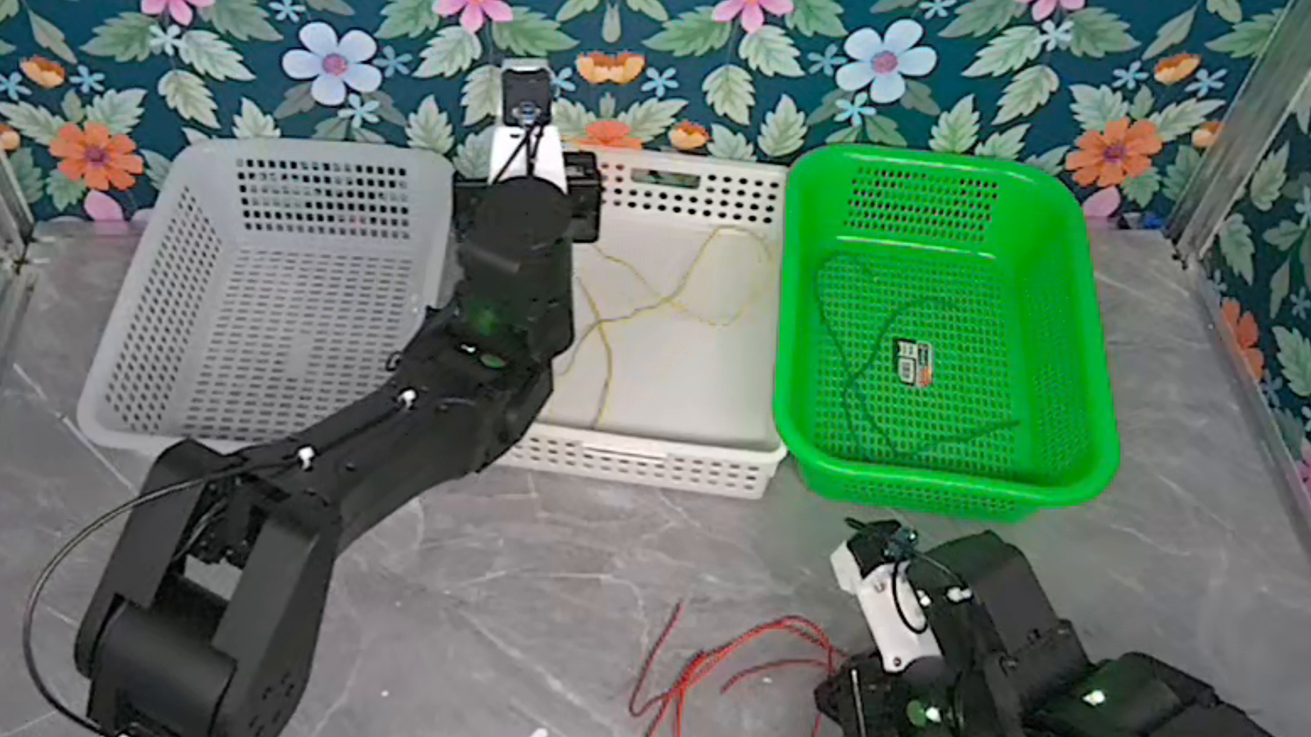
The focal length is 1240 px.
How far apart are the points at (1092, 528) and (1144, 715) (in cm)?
43.8
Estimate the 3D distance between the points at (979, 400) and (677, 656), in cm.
37.1
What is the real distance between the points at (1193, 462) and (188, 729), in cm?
88.0
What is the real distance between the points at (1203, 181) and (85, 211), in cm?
110.5
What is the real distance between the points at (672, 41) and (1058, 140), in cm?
39.3
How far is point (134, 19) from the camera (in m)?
1.074
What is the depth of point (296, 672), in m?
0.579
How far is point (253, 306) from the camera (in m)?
1.150
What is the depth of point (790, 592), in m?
0.978
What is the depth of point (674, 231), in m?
1.202
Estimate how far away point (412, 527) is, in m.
1.014
